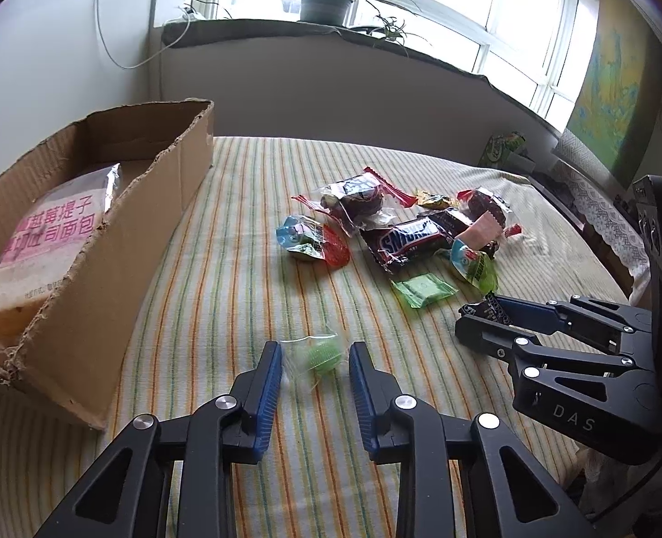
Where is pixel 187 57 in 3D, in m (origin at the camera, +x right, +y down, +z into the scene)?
(-0.340, -0.526, 0.470)

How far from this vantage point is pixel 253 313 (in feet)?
0.446

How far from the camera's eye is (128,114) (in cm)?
19.2

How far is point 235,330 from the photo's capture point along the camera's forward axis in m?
0.127

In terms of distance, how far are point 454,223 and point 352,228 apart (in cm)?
9.8

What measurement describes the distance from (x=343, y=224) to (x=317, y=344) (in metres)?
0.091

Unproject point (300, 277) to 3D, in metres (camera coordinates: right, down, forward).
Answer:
(-0.018, 0.005, 0.162)

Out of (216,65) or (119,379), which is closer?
(119,379)

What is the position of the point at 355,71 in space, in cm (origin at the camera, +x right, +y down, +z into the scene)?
(7.1, -51.8, 60.0)

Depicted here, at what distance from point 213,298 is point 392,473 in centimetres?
12.2

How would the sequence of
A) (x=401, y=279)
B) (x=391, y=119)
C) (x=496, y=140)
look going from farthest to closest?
(x=496, y=140), (x=391, y=119), (x=401, y=279)

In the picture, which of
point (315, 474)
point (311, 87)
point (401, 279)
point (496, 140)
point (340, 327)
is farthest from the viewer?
point (496, 140)

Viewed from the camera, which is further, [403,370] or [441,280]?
[441,280]

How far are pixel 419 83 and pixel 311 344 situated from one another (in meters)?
0.822

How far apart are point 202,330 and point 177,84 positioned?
71.1 cm

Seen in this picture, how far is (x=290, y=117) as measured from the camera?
0.663m

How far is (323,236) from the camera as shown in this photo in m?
0.171

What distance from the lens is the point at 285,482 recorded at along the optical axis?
0.083 meters

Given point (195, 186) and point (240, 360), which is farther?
point (195, 186)

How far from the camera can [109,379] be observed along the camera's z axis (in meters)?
0.083

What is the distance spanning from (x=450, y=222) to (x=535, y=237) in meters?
0.175

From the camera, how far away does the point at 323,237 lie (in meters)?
0.170

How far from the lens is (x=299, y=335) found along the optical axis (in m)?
0.133
